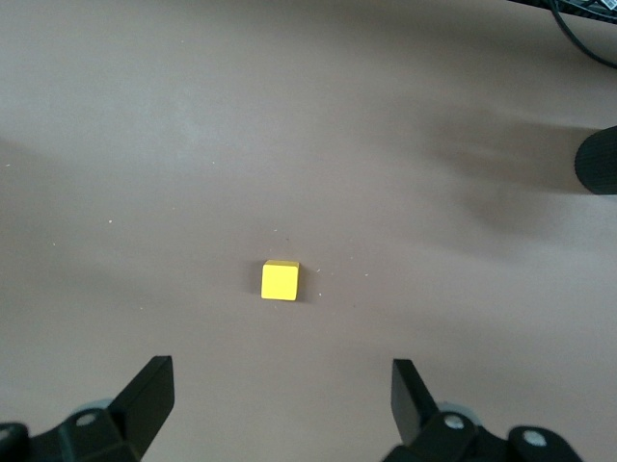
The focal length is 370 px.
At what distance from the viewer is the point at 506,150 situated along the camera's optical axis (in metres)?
0.550

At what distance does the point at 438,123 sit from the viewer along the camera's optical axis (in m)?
0.552

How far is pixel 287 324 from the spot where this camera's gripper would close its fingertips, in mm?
433

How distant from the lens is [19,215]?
1.947 ft

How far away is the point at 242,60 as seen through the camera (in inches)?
22.01

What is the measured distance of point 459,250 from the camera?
565 millimetres

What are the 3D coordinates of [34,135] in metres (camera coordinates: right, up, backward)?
(-0.437, 0.154, -0.583)

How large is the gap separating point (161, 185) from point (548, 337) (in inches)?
25.26

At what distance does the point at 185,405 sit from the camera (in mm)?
605

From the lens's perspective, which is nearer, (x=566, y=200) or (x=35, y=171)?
(x=566, y=200)

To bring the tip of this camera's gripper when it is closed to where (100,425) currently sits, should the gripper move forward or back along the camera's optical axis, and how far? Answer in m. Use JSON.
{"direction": "back", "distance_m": 0.060}

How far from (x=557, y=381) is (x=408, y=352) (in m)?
0.234

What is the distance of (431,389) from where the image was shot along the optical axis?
1.913 ft

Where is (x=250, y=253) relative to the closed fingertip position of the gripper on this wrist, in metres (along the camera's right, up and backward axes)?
(-0.084, 0.027, -0.418)

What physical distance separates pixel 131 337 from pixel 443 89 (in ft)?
2.038

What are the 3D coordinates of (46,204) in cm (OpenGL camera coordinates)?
(-42.2, 4.5, -59.0)

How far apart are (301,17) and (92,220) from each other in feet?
1.480

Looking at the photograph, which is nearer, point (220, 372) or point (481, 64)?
point (481, 64)

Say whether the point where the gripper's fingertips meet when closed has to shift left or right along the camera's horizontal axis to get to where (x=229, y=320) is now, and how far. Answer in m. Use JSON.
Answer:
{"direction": "left", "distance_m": 0.118}

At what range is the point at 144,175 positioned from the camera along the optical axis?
0.579 m

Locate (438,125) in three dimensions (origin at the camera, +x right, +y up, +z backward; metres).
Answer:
(0.189, 0.159, -0.552)

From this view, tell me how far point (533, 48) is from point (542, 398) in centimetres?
53.1

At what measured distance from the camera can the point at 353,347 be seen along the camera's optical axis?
58.5 cm

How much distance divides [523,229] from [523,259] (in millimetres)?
45
